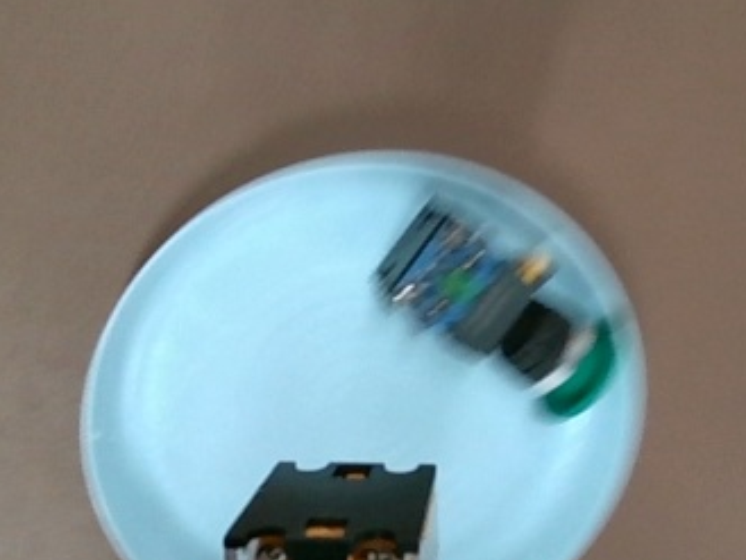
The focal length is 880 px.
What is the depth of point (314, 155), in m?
0.28
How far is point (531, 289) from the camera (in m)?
0.27
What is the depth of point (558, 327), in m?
0.28
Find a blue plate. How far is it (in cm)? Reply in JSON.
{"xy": [252, 350], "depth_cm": 29.4}
